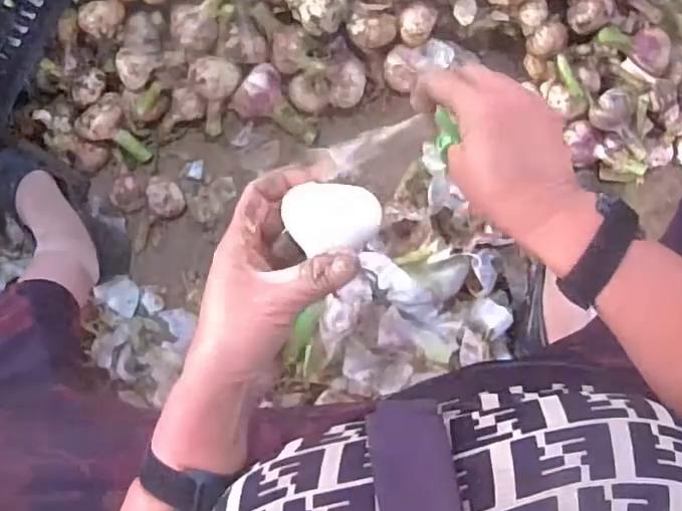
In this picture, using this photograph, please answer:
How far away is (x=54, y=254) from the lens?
0.589m

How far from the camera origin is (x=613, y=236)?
0.320 meters

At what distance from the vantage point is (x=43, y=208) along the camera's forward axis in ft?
2.060

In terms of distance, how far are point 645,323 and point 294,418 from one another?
26.3cm

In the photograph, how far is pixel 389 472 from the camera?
0.847ft

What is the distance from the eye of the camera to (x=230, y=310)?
0.334m

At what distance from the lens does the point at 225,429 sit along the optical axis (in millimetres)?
333

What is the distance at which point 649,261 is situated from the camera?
0.328m

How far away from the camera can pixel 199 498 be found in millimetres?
316

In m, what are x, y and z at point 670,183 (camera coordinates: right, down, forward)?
(0.418, -0.086, 0.694)

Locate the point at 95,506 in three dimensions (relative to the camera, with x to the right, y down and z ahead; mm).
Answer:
(-150, 159, 340)

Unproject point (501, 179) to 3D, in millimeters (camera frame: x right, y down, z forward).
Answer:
(91, -42, 339)

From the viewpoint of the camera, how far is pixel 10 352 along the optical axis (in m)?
0.415
